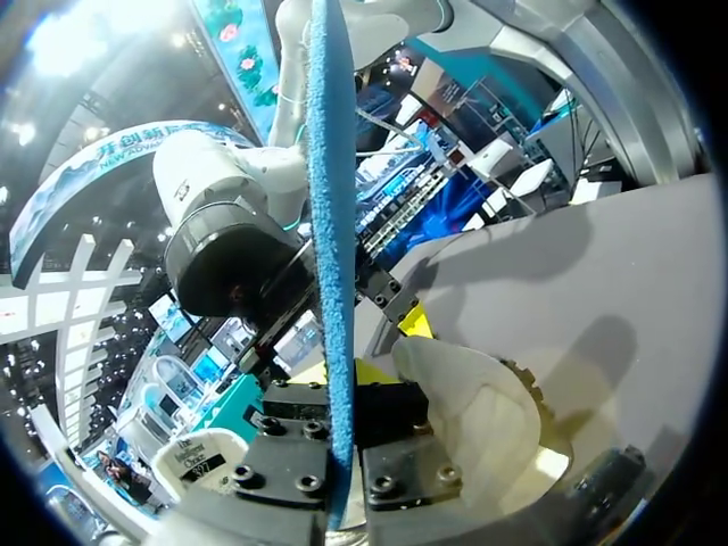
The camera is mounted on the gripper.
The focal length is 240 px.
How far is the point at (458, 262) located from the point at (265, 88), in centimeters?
523.0 cm
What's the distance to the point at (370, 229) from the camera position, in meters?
2.400 m
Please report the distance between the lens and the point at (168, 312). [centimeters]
530.8 cm
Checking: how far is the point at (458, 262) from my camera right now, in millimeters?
452 mm
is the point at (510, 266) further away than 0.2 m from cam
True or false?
True
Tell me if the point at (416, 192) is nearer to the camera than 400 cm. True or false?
True
